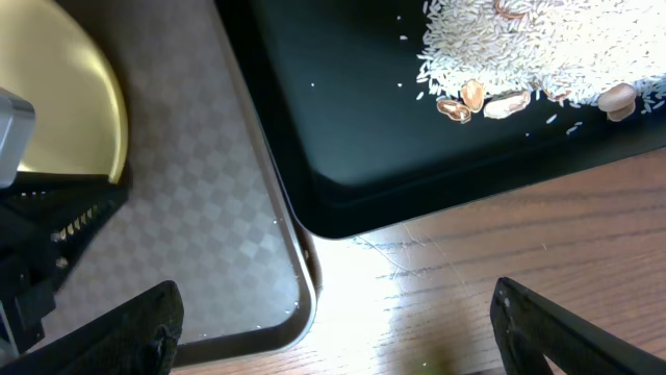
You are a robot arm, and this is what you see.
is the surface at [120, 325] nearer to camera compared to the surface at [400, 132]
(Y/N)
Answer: Y.
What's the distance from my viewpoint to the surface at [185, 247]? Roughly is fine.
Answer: 10 inches.
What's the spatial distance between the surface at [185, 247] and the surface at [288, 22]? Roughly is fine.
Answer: 7 inches.
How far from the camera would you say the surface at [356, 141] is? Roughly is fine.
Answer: 9 inches.
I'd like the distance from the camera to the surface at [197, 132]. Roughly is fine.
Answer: 9 inches.
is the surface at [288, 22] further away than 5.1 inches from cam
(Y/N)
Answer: Y.
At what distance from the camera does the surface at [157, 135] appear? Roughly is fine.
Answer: 10 inches.
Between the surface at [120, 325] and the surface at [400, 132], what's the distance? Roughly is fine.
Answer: 7 inches.
